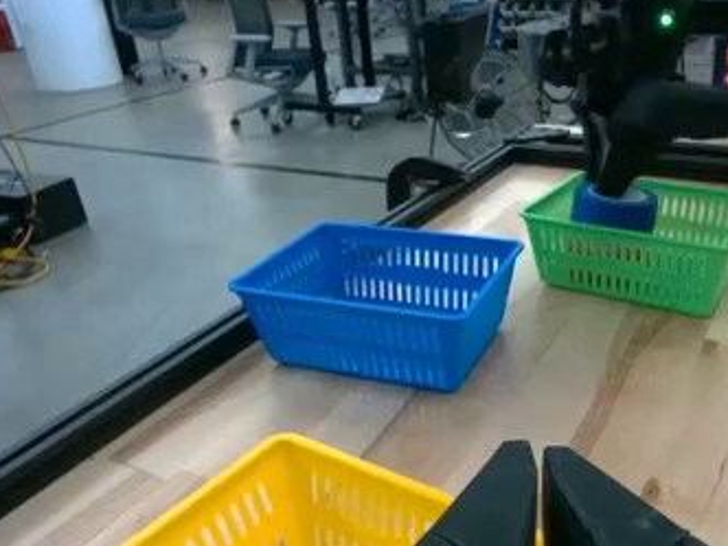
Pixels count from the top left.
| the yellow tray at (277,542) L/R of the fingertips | left |
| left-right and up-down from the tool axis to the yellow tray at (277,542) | 3.6 in left, then 4.8 in down |
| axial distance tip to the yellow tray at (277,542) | 6.1 in |
